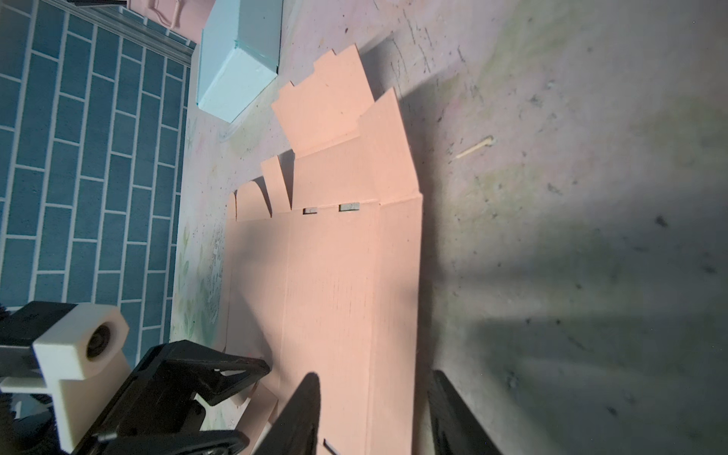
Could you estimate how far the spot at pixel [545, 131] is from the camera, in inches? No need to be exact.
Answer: 4 inches
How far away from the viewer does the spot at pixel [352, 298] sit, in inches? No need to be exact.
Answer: 6 inches
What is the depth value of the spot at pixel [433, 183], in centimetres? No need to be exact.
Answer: 13 centimetres
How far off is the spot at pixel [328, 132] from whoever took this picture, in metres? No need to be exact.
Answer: 0.18 metres
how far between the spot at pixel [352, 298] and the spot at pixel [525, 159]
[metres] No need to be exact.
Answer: 0.11 metres
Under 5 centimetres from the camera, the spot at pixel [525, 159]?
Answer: No
